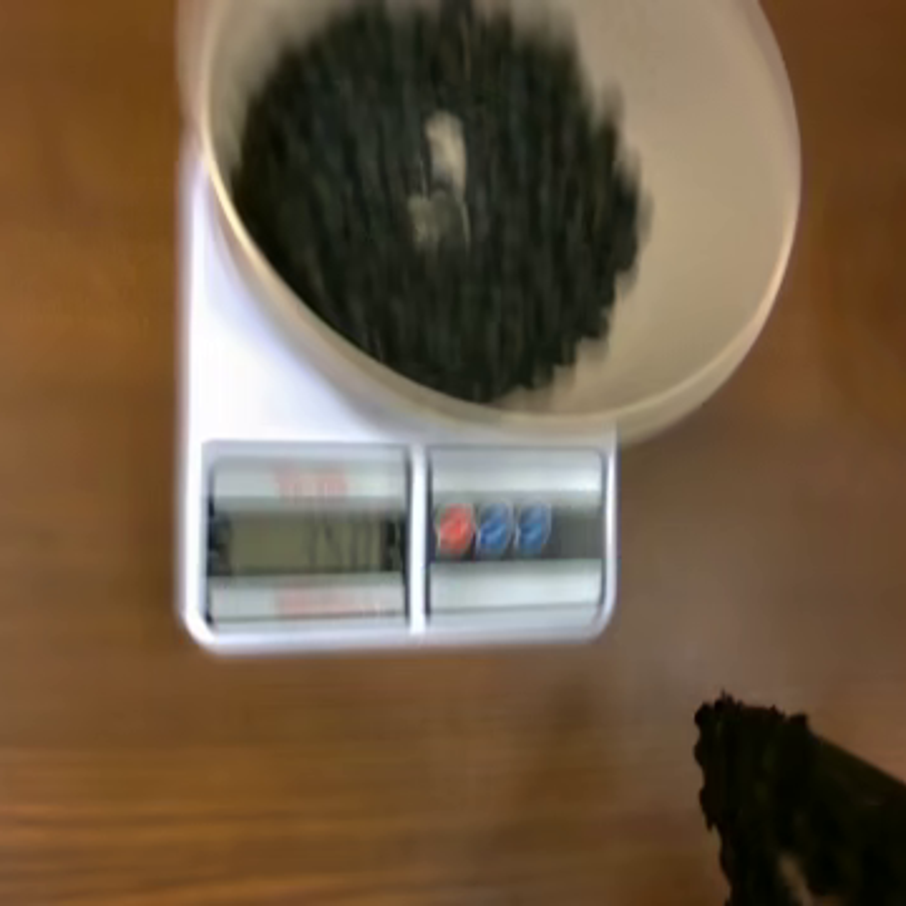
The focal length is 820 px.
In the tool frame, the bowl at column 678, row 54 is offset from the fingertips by 100 mm right, 73 mm up and 197 mm forward.
